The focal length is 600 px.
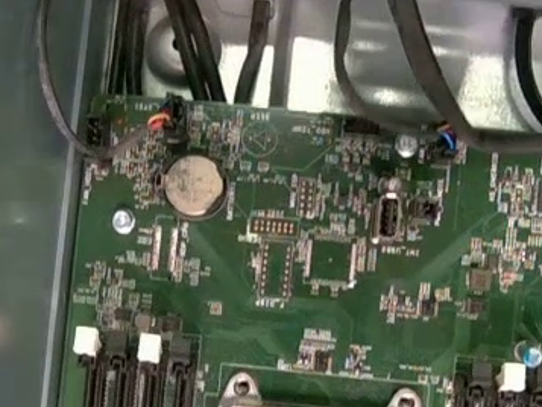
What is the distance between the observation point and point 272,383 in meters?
0.200

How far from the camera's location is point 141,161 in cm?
21.2

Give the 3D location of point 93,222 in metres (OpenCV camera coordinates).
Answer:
(-0.062, 0.007, 0.210)

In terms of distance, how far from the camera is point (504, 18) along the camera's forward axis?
0.226 meters

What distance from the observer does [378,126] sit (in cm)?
20.7

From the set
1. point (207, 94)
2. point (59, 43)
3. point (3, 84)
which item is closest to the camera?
point (3, 84)

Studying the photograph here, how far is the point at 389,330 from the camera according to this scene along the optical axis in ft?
0.659

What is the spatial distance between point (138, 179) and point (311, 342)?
8.2 cm

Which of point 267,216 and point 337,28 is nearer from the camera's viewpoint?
point 267,216

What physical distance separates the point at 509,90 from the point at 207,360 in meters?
0.146

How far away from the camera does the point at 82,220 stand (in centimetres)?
21.0

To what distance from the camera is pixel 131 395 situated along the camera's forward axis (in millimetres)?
197

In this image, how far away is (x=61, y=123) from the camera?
0.595ft

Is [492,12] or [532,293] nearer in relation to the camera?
[532,293]

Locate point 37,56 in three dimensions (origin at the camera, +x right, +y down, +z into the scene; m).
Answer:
(-0.066, -0.041, 0.175)

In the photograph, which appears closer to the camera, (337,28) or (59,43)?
(59,43)

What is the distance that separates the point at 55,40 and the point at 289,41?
8.4 centimetres

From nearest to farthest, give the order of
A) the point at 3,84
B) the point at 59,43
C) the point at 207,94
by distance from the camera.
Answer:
the point at 3,84, the point at 59,43, the point at 207,94

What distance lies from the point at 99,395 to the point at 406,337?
10.5 centimetres

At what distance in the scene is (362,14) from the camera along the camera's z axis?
0.230m

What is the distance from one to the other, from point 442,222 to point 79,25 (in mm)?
139

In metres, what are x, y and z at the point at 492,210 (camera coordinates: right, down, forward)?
(0.076, 0.002, 0.205)

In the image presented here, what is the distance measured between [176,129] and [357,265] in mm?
75
